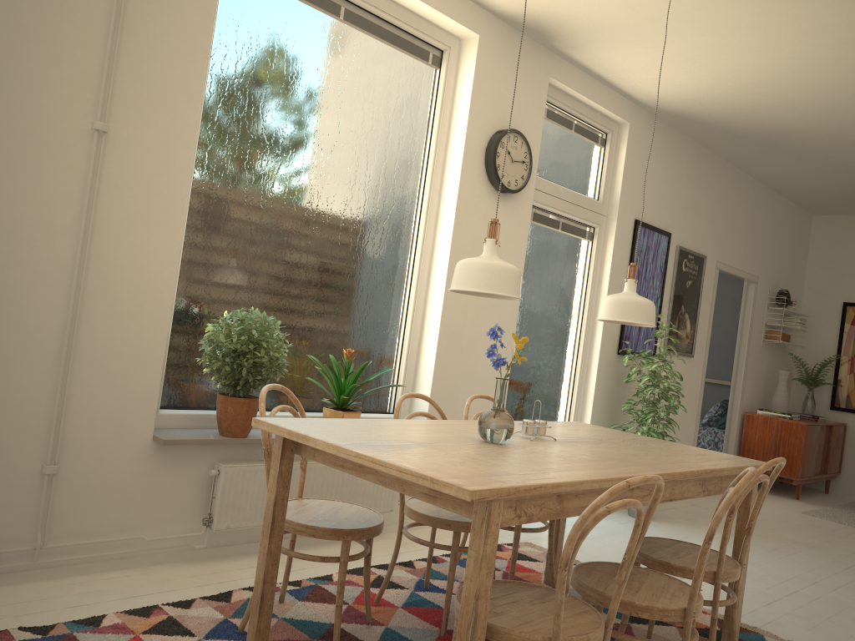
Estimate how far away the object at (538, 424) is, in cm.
267.2
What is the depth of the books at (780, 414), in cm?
702.1
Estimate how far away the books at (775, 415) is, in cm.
701.5
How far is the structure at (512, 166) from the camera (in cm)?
431.6
